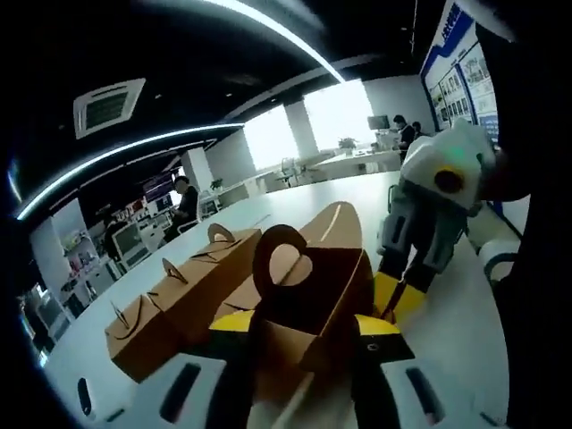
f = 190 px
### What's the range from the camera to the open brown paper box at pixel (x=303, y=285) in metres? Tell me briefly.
Depth: 0.14 meters.

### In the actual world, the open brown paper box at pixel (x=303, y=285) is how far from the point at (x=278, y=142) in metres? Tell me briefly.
Around 4.97 meters.

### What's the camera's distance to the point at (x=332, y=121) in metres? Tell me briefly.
Maybe 3.81 meters.

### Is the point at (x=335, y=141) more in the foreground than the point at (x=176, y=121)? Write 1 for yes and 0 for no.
0

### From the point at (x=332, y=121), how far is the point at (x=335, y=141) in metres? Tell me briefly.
Straight line: 0.51 meters.

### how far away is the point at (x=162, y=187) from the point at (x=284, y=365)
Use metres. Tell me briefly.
I get 3.33 meters.

